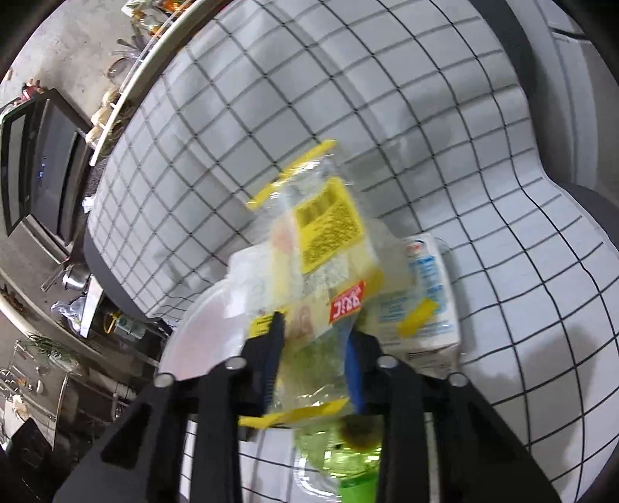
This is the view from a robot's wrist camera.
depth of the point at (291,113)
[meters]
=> I'd say 0.188 meters.
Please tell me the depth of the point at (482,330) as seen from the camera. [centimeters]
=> I'd estimate 14.1 centimeters.
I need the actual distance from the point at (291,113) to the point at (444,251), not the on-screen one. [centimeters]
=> ~19.8 centimeters
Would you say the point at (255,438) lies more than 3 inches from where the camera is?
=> yep
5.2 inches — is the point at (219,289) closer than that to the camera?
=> nope
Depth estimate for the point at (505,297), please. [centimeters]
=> Roughly 14.1 centimeters from the viewpoint.
